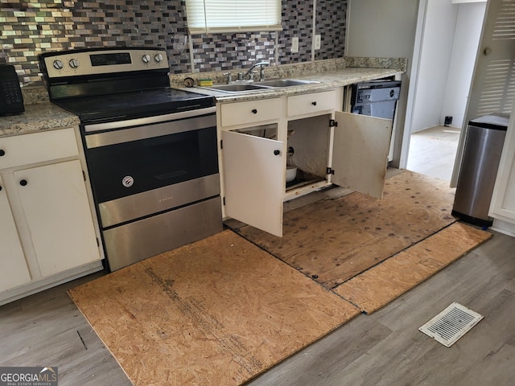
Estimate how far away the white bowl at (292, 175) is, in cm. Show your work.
Edges: (289, 166), (289, 182)
Physical span ~ 13.4 cm
Apparent span = 182 - 166 = 16 px
Focal length ~ 390 px
Distance = focal length * physical span / apparent span = 390 * 13.4 / 16 = 326.6 cm
